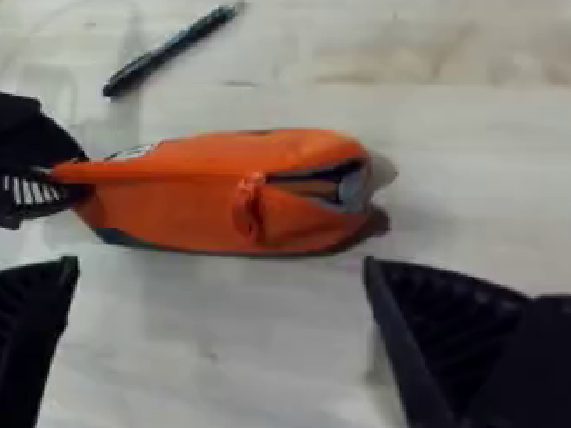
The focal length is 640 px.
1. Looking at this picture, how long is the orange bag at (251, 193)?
20.8 centimeters
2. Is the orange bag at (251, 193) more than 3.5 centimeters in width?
Yes
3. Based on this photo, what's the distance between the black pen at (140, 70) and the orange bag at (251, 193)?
21.6 centimeters
